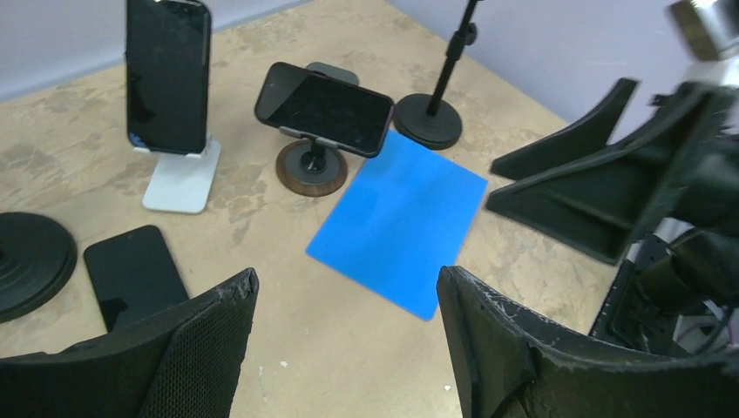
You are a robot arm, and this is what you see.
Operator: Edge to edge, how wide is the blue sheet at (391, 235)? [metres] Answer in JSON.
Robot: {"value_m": 0.162}
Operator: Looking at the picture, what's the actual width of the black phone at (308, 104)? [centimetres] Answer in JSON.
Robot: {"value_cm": 7.0}
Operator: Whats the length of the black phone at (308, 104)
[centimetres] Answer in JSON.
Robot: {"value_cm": 14.8}
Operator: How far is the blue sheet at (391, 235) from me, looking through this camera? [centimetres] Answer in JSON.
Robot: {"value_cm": 46.1}
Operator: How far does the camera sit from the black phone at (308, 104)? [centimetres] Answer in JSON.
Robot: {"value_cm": 42.0}
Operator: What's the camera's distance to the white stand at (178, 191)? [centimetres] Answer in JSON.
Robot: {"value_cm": 42.7}
